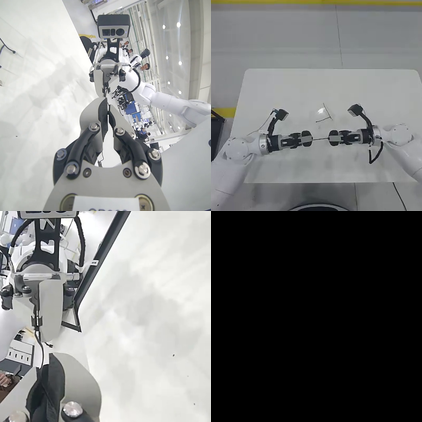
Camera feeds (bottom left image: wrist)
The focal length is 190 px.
Comparing pixel (x=97, y=339) and pixel (x=201, y=303), the more distant object is pixel (x=97, y=339).
Along the camera's viewing axis, pixel (x=129, y=384) is 11 inches out.
From the lens, pixel (x=113, y=293) is about 17 inches away.
The additional distance from the camera to pixel (x=125, y=276), beyond pixel (x=210, y=369), is 8 inches.
The depth of pixel (x=123, y=390) is 11 inches.
The distance from pixel (x=201, y=303) to pixel (x=113, y=293) is 8 inches.
distance from pixel (x=97, y=339) to pixel (x=125, y=276) is roughly 5 inches
The distance separating pixel (x=129, y=384) and pixel (x=210, y=369) is roughly 4 inches.
